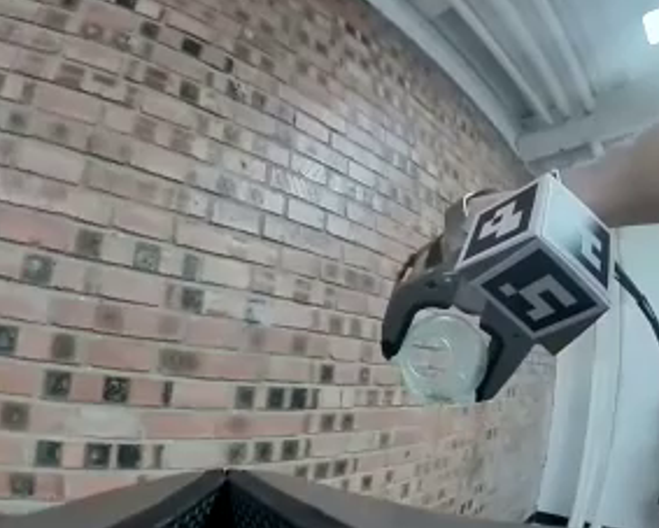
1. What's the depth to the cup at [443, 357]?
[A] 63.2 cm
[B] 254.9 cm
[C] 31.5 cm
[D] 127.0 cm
[C]
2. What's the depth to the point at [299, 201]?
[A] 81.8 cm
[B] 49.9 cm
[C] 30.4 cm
[A]
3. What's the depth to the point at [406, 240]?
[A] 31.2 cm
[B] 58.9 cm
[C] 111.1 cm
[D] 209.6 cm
[C]
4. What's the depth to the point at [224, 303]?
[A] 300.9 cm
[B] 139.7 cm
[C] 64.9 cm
[C]
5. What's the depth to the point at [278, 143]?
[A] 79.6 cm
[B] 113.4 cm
[A]
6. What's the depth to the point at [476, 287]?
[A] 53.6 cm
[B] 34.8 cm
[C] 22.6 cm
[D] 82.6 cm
[C]
